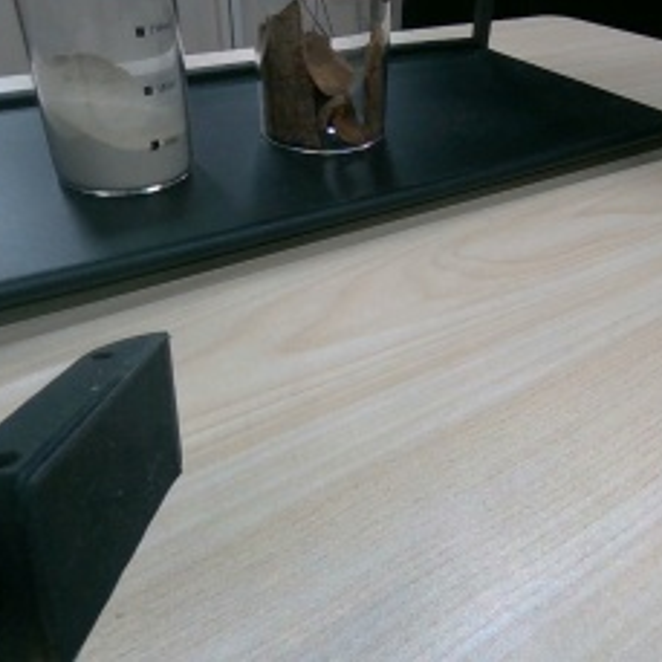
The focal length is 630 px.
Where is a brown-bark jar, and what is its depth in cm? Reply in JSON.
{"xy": [328, 67], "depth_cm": 28.3}
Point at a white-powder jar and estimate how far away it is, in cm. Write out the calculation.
Pixel: (105, 85)
Endpoints: (36, 86), (182, 67)
Size in pixels = sqrt((182 - 36)^2 + (86 - 67)^2) = 147 px
True size: about 5.4 cm
Depth = focal length * true size / size in pixels = 630 * 5.4 / 147 = 23.1 cm
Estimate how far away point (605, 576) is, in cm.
14.1
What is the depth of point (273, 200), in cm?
26.5
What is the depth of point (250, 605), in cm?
13.2
